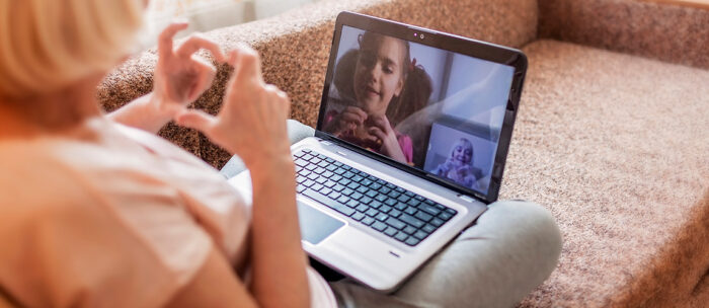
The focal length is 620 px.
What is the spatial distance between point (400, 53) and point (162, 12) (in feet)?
1.90

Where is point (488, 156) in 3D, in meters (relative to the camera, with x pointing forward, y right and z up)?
(0.87, 0.19, 0.00)

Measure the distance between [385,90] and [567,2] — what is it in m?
1.02

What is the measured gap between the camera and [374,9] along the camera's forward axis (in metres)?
1.34

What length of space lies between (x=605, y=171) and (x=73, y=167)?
3.24 ft

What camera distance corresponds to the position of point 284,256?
61 centimetres

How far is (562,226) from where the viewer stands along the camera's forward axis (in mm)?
1014

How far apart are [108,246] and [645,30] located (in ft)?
5.14

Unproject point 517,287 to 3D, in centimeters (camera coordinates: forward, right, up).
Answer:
(78, 21, -17)

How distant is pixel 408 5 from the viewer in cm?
141

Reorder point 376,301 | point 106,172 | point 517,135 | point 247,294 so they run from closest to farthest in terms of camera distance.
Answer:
1. point 106,172
2. point 247,294
3. point 376,301
4. point 517,135

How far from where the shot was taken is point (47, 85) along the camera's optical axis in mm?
431

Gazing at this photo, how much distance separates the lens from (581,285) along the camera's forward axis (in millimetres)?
881

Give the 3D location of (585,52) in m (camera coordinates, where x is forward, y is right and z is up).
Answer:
(1.68, 0.63, 0.28)

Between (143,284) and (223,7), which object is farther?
(223,7)

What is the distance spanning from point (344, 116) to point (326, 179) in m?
0.12

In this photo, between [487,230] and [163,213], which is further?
[487,230]

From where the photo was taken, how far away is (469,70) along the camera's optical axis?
0.88m

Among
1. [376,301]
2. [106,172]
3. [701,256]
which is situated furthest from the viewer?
[701,256]

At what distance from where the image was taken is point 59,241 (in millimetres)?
437

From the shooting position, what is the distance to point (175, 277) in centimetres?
49

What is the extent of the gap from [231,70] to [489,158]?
502 mm

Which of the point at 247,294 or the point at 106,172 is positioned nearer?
the point at 106,172
